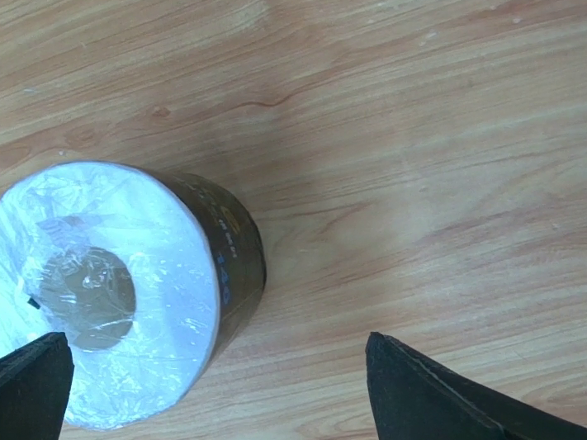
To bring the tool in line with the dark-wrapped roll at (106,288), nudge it left.
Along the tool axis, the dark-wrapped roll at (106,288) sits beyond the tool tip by 3.7 centimetres.
